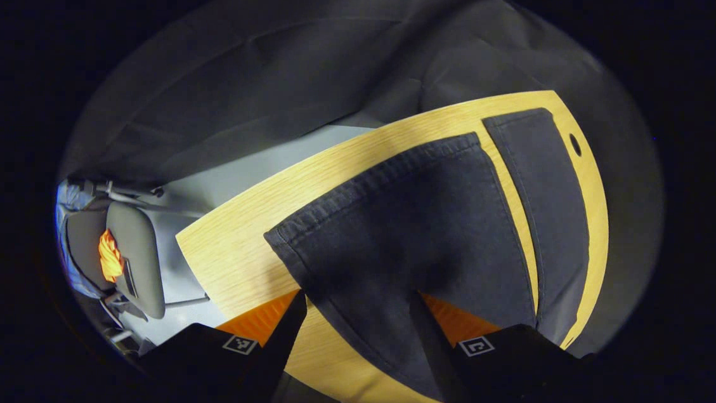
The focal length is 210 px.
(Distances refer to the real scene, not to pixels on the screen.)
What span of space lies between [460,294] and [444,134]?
166 millimetres

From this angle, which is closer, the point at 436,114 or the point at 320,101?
the point at 436,114

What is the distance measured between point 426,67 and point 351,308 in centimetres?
83.4

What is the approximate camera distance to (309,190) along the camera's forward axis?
14.6cm

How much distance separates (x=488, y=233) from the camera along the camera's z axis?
16.0 cm

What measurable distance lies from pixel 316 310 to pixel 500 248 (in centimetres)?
18.3

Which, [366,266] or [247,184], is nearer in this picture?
[366,266]

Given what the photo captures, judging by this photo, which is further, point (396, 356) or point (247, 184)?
point (247, 184)

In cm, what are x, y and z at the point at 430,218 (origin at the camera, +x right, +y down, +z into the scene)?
(5.7, 1.4, 15.4)

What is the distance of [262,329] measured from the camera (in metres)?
0.080

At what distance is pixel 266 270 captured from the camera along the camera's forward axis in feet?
0.455

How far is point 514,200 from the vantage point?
0.171 meters

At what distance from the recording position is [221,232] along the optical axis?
133 mm

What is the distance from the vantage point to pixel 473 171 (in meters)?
0.161

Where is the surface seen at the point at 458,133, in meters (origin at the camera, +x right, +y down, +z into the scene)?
(0.093, -0.073, 0.164)

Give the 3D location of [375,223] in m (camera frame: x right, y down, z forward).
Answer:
(0.013, 0.018, 0.148)

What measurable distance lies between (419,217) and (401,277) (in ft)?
0.184

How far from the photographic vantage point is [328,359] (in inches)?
5.65

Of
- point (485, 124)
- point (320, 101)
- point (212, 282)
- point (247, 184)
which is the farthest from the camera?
point (247, 184)

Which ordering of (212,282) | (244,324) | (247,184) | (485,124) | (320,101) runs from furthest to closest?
(247,184), (320,101), (485,124), (212,282), (244,324)

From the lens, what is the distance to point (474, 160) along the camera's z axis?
16.2 centimetres

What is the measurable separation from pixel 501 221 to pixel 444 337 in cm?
14.3

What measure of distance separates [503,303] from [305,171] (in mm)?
252
